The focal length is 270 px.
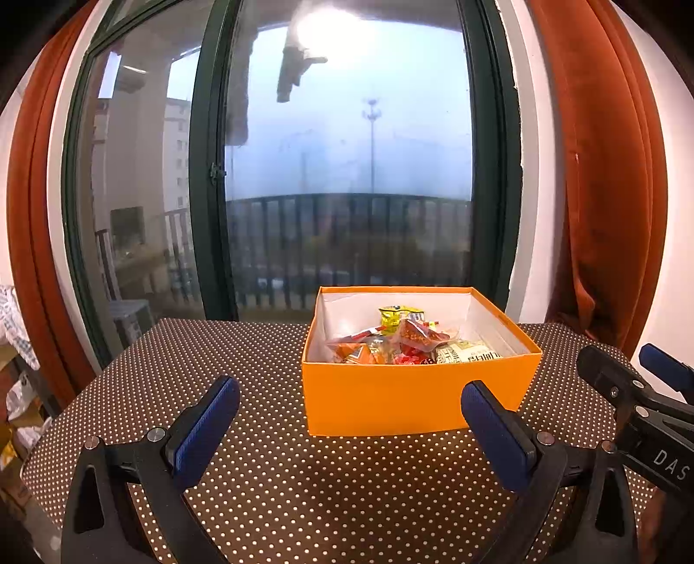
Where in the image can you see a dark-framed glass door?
[347,174]

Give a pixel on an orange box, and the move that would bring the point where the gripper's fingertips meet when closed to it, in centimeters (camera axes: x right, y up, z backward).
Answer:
[417, 397], offset (7.5, -7.1, -14.3)

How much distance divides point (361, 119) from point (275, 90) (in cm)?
26.0

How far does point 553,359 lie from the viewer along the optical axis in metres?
0.42

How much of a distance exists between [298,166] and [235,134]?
0.22 metres

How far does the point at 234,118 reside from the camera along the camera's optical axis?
1.869ft

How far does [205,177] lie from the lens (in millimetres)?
571

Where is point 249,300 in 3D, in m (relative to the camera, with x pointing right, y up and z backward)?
(-0.311, 0.004, -0.787)

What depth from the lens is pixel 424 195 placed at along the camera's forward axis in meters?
0.65

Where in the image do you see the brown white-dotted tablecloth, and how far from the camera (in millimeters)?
(260, 477), 240 millimeters

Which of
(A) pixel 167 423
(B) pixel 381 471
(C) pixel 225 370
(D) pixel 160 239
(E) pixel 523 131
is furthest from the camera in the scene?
(D) pixel 160 239

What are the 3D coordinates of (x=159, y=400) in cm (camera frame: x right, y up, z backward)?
(-30.5, -15.8, -32.5)

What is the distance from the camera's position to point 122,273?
0.79 meters

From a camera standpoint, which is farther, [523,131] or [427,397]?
[523,131]

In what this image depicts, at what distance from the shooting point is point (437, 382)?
26.5 cm

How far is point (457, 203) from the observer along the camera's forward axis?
2.156ft

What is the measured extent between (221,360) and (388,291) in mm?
335

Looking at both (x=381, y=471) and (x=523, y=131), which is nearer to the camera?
(x=381, y=471)

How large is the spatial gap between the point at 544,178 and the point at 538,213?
94 mm

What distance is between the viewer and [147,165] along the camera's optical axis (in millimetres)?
605
